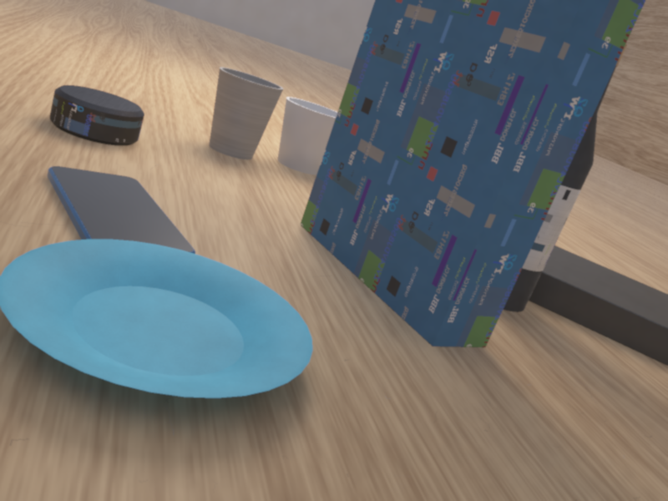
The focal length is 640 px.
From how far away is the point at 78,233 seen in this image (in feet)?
1.317

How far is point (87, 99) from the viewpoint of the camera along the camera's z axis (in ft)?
1.980

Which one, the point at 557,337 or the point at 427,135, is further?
the point at 557,337

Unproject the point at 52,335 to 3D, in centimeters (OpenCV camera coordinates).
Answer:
(-12.0, 3.6, 27.2)

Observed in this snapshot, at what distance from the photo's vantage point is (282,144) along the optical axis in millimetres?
786

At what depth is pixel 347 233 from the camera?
1.697 feet

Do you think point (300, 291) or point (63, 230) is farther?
point (300, 291)

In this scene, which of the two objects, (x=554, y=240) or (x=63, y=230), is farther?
(x=554, y=240)

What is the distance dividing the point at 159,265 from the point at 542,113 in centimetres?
24.3

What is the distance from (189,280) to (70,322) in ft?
0.280

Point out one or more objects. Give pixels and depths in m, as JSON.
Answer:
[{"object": "cup", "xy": [305, 134], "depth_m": 0.764}, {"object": "plate", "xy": [154, 318], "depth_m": 0.332}, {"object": "can", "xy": [96, 115], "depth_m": 0.596}]

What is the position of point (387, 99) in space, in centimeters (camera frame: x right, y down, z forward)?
(4.1, -11.6, 49.1)

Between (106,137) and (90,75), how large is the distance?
1.187 feet

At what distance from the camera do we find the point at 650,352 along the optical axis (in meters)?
0.559

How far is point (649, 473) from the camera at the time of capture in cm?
36.3

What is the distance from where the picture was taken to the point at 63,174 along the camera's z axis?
472mm

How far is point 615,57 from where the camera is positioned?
389 millimetres

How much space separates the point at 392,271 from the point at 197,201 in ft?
0.610
